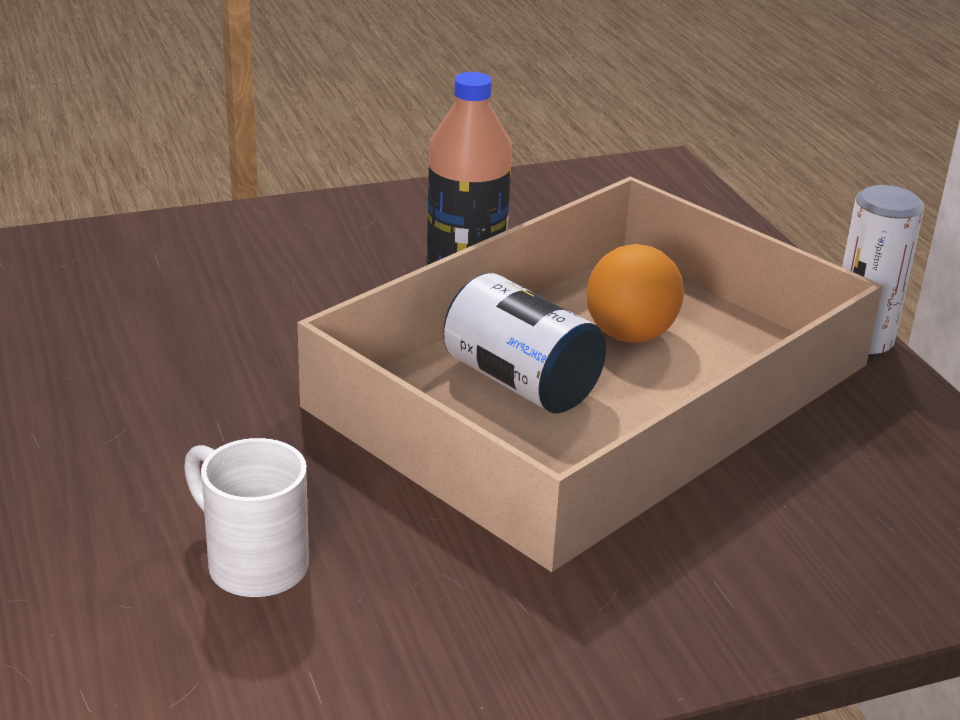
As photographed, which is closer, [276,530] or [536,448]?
[276,530]

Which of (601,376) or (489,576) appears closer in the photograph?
(489,576)

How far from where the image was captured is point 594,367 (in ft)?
3.70

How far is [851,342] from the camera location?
1171mm

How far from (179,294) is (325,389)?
23.4 cm

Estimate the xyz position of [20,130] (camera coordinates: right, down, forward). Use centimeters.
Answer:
(-113.2, -56.6, 365.5)

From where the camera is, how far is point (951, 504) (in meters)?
1.06

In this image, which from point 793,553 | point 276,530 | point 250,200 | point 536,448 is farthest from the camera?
point 250,200

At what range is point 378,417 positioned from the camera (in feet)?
3.47

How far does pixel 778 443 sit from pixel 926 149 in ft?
9.44

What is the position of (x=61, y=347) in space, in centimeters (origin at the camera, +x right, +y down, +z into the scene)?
(-33.4, -1.0, 118.5)

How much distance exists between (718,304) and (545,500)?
38.8 cm

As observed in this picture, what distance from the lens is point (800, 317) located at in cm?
123.4

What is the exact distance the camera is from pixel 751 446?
1.11 metres

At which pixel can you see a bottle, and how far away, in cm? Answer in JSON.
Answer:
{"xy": [467, 172], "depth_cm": 120.9}

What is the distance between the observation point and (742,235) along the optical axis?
1.25 metres

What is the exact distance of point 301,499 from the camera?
3.053 ft

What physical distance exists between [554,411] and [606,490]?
14.2 centimetres
